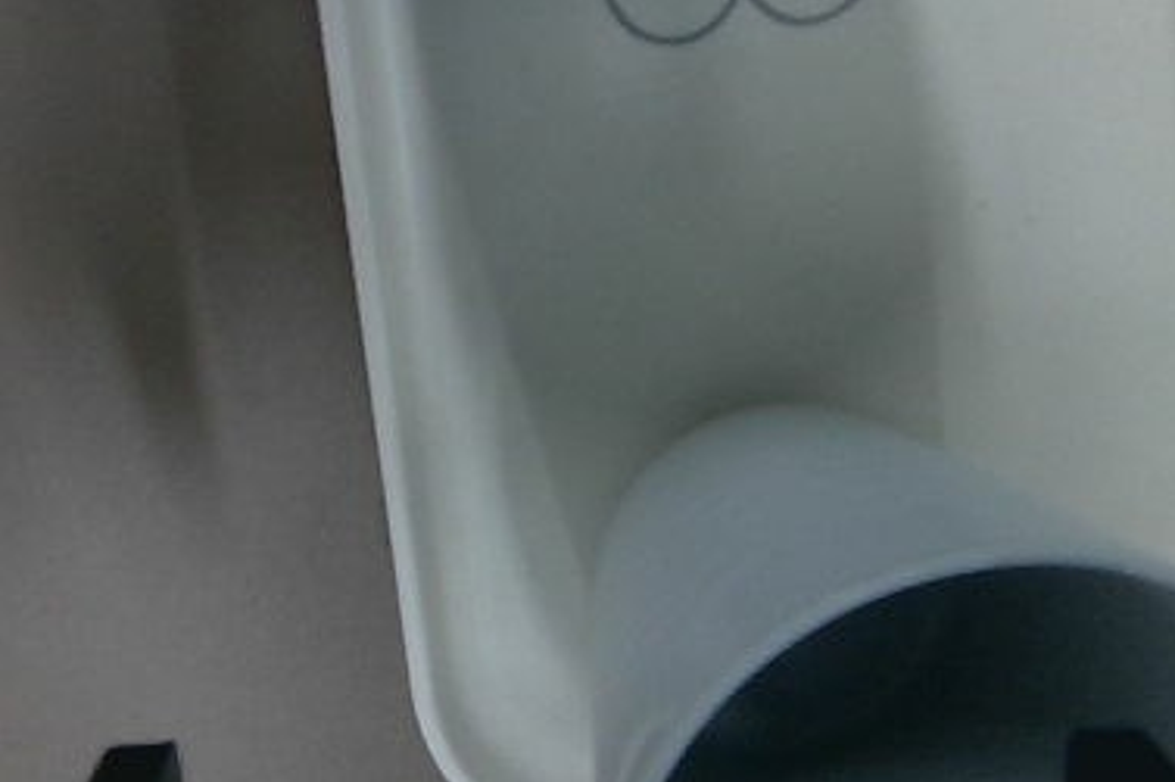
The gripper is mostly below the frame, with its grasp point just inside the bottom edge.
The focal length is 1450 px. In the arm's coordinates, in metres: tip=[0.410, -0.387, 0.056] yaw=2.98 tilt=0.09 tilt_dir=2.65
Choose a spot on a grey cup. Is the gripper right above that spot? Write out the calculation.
Grey cup: at (902, 749)
Where the gripper would land: (616, 770)
Offset right in the picture ≈ 0.048 m
Offset up in the picture ≈ -0.023 m
Picture right, in the arm's axes = (cos(yaw), sin(yaw)) = (cos(2.98), sin(2.98)) = (-0.987, 0.161)
Picture up, in the arm's axes = (-sin(yaw), cos(yaw)) = (-0.161, -0.987)
Move = offset right · picture right + offset up · picture up = 0.048 · (-0.987, 0.161) + (-0.023) · (-0.161, -0.987) = (-0.044, 0.030) m
Target = tip + move = (0.410, -0.387) + (-0.044, 0.030) = (0.366, -0.357) m
Length of the move = √((-0.044)² + 0.030²) = 0.053 m
Lined up (within 0.02 m)? 0.053 ≥ 0.02, so no
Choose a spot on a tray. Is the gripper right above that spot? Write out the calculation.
Tray: at (437, 437)
Where the gripper would land: (616, 770)
Offset right in the picture ≈ -0.017 m
Offset up in the picture ≈ 0.023 m
Picture right, in the arm's axes = (cos(yaw), sin(yaw)) = (cos(2.98), sin(2.98)) = (-0.987, 0.161)
Picture up, in the arm's axes = (-sin(yaw), cos(yaw)) = (-0.161, -0.987)
Move = offset right · picture right + offset up · picture up = -0.017 · (-0.987, 0.161) + 0.023 · (-0.161, -0.987) = (0.013, -0.025) m
Target = tip + move = (0.410, -0.387) + (0.013, -0.025) = (0.423, -0.412) m
Length of the move = √(0.013² + (-0.025)²) = 0.028 m
Lined up (within 0.02 m)? 0.028 ≥ 0.02, so no
